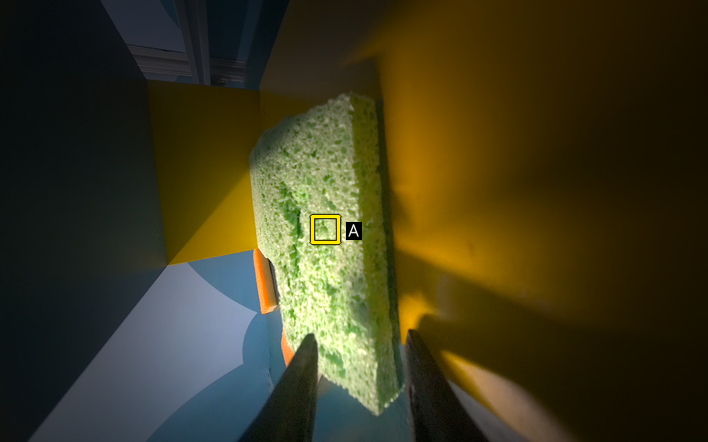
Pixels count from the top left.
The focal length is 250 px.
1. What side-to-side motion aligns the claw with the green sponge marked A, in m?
Left 0.012 metres.
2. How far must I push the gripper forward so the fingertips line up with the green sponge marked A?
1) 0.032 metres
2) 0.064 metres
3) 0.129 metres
1
